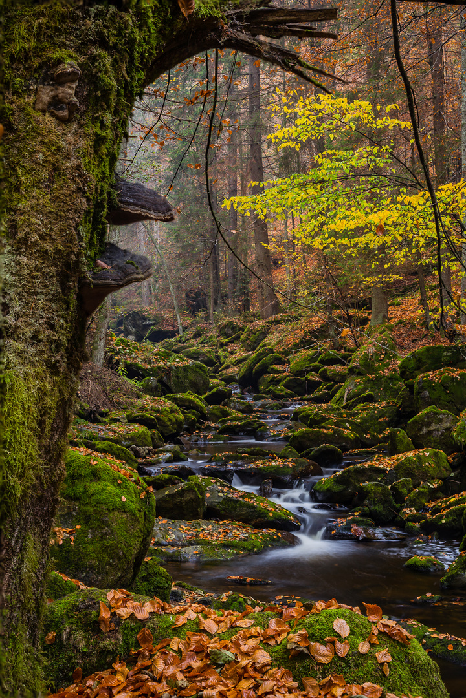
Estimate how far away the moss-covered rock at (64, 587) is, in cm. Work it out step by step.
Endpoints: (45, 587), (78, 587)
Actual size ~ 25.8 cm
Size in the image = 78 - 45 = 33 px
Focal length ~ 450 px
Depth = focal length * actual size / size in the image = 450 * 25.8 / 33 = 351.8 cm
